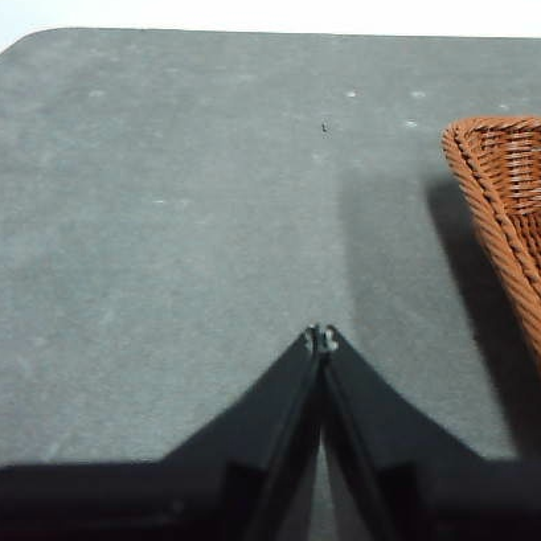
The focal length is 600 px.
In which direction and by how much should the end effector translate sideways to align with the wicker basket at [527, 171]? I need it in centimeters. 13.1 centimeters right.
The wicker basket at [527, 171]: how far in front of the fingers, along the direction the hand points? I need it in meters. 0.255 meters.
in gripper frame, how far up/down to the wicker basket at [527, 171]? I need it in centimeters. 3.0 centimeters down.
